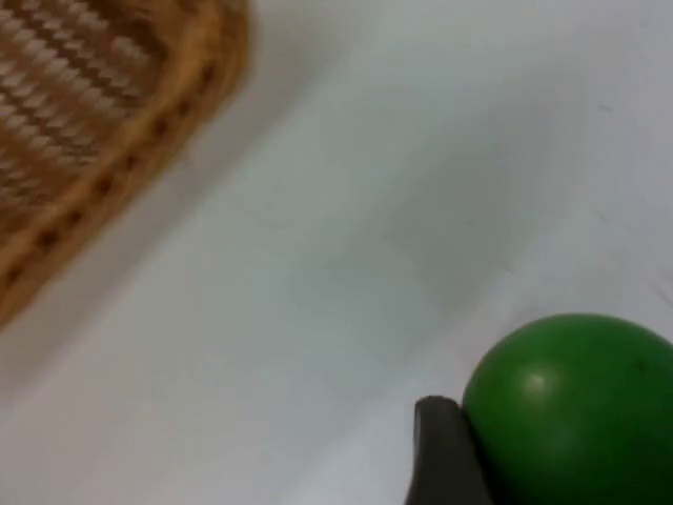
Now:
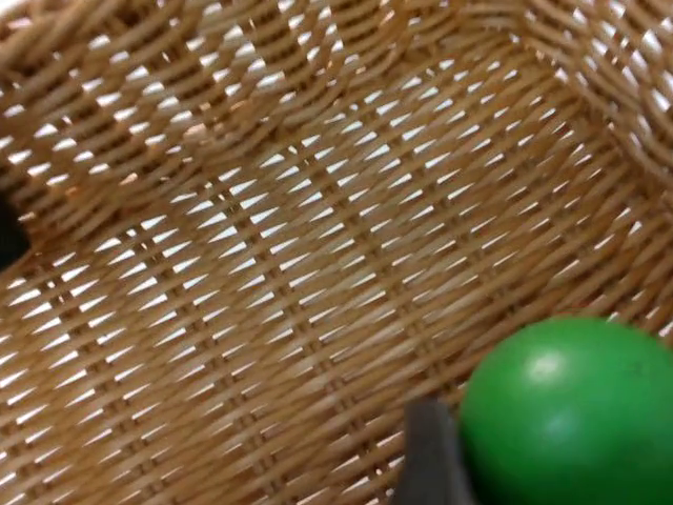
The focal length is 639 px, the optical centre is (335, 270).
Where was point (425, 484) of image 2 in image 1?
on the gripper
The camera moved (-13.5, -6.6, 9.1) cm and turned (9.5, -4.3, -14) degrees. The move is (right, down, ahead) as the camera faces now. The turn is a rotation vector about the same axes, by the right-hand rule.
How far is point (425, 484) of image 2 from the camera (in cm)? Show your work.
Match in image 1: it moves with the camera, so can't triangulate
Depth ≈ 8.7 cm
